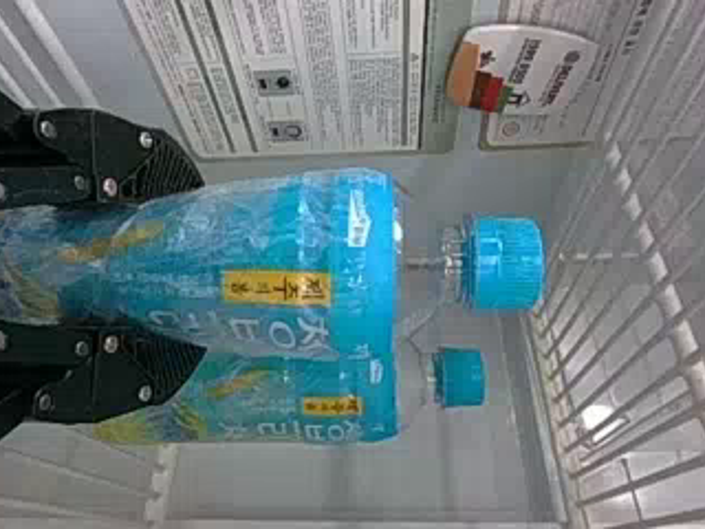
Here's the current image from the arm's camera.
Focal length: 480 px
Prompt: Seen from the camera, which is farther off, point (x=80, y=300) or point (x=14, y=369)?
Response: Point (x=80, y=300).

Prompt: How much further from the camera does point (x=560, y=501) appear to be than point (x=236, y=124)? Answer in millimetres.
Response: 45 mm.

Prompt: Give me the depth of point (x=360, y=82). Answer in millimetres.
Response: 256 mm.

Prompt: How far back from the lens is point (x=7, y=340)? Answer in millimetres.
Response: 102 mm.

